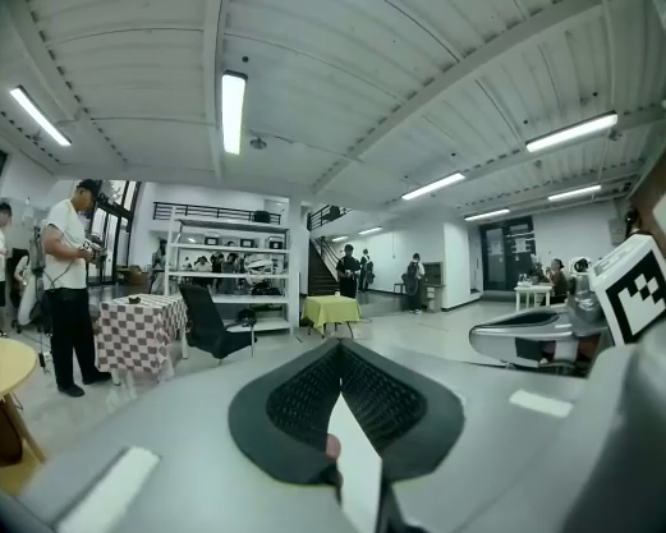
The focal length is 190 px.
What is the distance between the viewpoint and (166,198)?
18.189ft

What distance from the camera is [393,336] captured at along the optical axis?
124.25 inches

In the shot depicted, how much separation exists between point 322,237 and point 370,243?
1.644m

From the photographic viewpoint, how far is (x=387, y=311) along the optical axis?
4.950 metres

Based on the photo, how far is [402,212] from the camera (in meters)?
5.183

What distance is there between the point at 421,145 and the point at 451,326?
3.356 m

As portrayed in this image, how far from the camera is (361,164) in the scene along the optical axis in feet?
9.614

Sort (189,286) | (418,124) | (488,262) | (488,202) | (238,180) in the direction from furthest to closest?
1. (488,262)
2. (488,202)
3. (238,180)
4. (418,124)
5. (189,286)

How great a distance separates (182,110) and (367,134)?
2359mm

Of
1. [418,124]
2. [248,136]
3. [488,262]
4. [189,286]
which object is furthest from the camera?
[488,262]

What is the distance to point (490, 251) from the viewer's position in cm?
499.1

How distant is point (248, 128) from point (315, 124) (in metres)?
0.868

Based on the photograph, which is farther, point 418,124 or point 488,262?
point 488,262

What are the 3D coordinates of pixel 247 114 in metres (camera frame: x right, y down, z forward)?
(-1.027, -1.752, 1.751)

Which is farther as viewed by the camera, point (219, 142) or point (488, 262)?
point (488, 262)

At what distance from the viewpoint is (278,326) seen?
3.227 m

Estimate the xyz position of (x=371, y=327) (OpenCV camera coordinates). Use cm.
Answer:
(74.2, 121.5, 368.9)

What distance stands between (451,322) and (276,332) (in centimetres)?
351.3

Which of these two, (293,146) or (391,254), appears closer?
(293,146)

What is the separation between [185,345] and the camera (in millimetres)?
1956

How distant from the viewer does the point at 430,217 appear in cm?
486.0

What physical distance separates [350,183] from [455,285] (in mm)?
3940

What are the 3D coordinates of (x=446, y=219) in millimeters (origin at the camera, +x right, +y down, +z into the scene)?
(3095, -1245, 4643)
